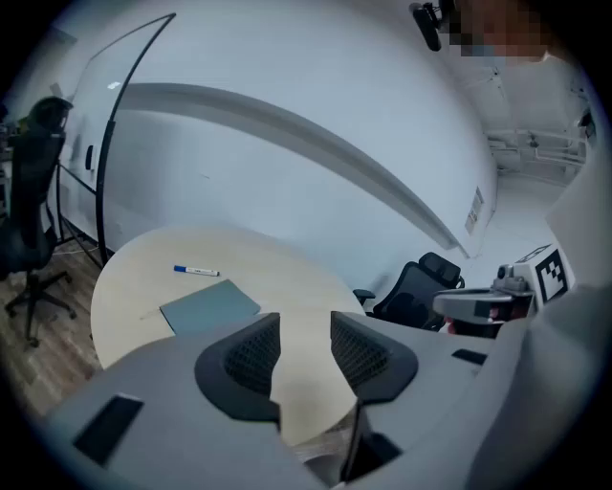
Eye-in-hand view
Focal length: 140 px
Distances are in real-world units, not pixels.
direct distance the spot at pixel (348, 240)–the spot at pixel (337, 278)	0.40 meters
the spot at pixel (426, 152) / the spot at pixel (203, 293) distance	1.59 meters
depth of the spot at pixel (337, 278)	0.85 meters
